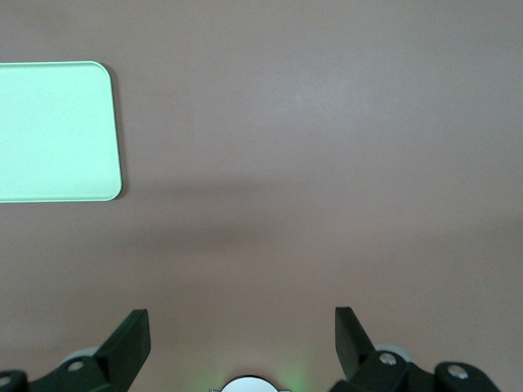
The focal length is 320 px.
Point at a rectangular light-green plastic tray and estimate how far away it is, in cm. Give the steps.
Pixel: (59, 143)
Endpoints: (58, 62), (61, 201)
Apparent size = √((61 − 58)² + (201 − 62)²) = 139 px
Real size ≈ 27.1 cm
Depth = focal length × real size / apparent size = 320 × 27.1 / 139 = 62.4 cm
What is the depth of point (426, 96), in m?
0.588
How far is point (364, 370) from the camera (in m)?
0.100
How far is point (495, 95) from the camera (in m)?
0.584
